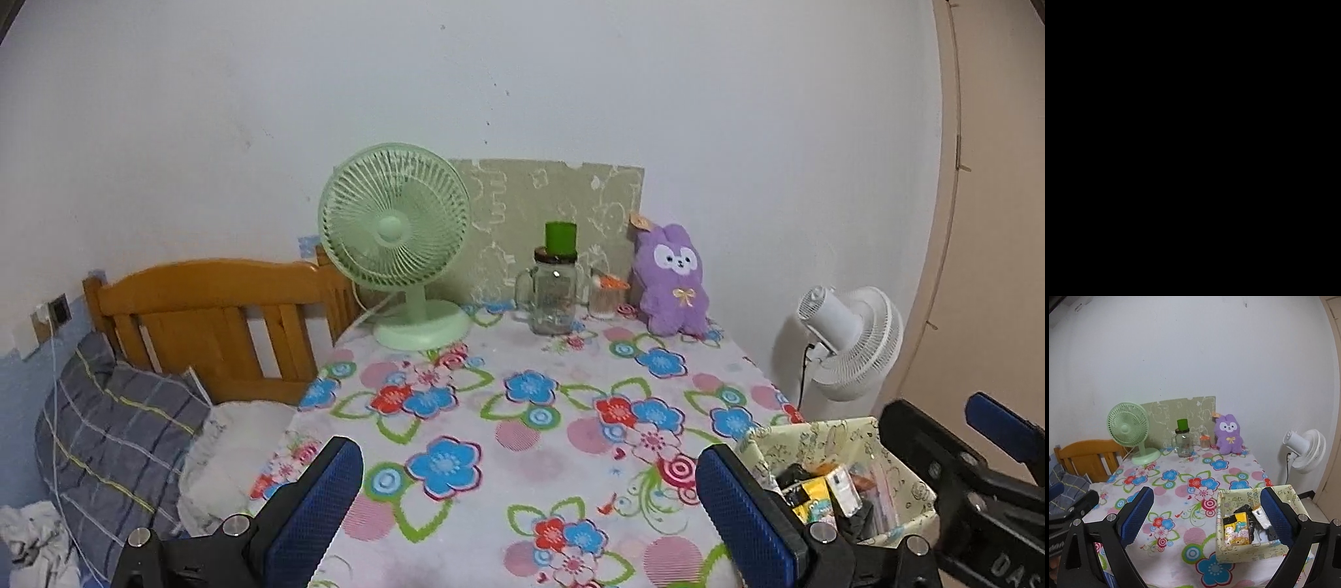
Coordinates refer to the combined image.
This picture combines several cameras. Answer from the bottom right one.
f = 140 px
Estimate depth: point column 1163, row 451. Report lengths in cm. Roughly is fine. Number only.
79
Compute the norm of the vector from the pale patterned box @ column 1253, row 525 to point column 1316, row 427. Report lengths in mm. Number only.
988
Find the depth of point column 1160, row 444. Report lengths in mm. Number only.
830
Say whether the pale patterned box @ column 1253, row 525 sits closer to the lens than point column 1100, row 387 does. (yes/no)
Yes.
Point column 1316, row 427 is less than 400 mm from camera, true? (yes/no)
No.
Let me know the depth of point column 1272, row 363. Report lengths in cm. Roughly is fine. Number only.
62
